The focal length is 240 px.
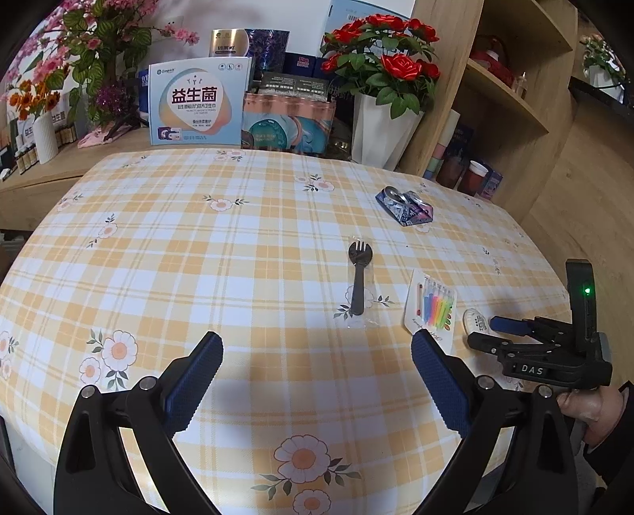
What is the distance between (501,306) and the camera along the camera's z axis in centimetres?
28.9

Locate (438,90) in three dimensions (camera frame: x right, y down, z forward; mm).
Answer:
(298, -417, 422)

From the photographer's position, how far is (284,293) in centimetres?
23.4

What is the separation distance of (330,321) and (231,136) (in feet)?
1.735

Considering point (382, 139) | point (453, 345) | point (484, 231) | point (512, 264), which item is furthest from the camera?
point (382, 139)

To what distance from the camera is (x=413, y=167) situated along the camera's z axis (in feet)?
1.844

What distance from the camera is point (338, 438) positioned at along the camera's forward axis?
149mm

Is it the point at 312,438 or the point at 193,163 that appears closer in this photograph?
the point at 312,438

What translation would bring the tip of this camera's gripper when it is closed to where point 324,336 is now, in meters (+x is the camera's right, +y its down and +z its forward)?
(0.009, 0.030, 0.080)

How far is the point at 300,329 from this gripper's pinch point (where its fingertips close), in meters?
0.084

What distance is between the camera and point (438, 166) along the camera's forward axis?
590 mm

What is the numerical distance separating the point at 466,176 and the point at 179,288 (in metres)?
0.785

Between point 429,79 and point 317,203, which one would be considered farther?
point 429,79

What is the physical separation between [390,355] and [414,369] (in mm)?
28

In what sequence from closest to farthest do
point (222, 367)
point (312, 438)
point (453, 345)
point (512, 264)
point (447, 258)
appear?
point (312, 438) → point (222, 367) → point (453, 345) → point (447, 258) → point (512, 264)

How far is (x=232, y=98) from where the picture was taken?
455 millimetres

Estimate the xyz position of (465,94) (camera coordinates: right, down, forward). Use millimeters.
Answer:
(572, -646, 628)

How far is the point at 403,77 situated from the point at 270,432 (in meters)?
0.539

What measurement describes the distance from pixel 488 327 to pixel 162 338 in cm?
36.8

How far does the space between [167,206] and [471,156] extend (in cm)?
98.7

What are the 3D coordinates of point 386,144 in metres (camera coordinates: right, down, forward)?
(0.170, -0.283, 0.516)

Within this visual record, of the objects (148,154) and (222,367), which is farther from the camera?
(148,154)

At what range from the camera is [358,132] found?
1.742ft

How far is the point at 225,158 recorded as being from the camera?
41.9 centimetres

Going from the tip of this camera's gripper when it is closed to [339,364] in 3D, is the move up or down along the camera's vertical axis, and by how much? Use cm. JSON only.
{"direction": "down", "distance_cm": 5.1}

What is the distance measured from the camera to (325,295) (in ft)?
0.797

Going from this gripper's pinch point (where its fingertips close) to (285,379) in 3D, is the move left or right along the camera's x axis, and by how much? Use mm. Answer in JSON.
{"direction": "left", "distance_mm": 24}
